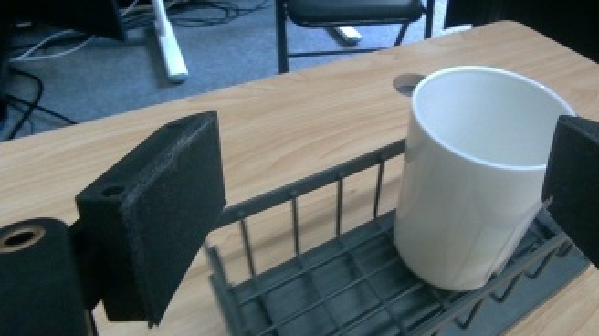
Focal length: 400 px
Query: What size is the white cup along its longest edge (metres)? Digits only.
Result: 0.116
Query: Please work out how wide the white cup is. Give it in metres. Digits only.
Result: 0.058
